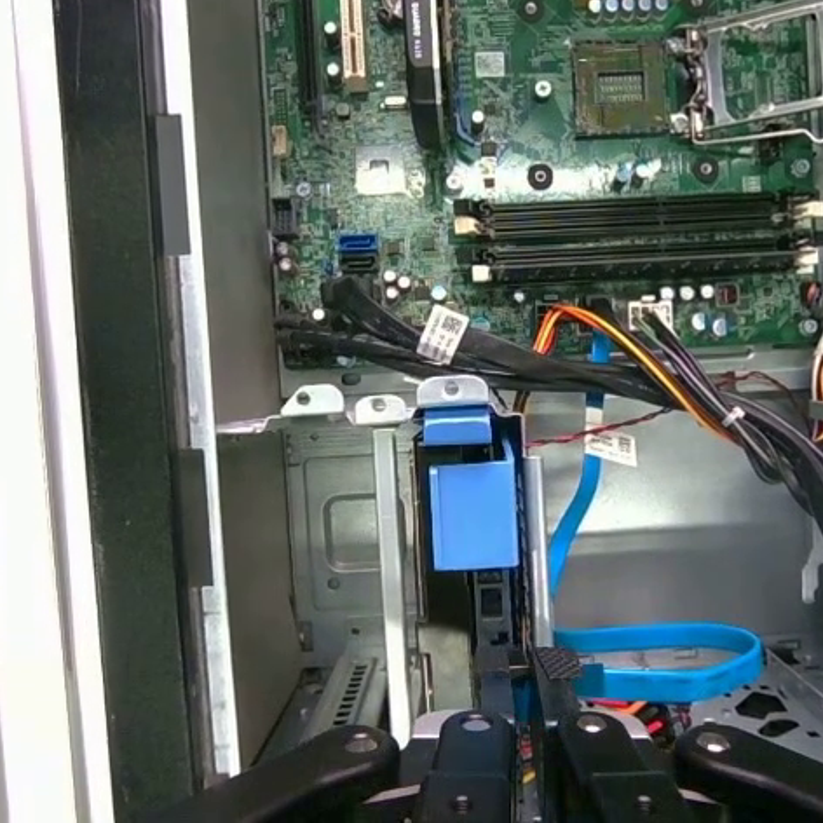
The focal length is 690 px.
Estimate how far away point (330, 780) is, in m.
0.100
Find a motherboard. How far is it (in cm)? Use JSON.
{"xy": [487, 152], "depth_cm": 30.9}
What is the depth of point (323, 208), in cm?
30.8
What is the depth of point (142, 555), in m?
0.153
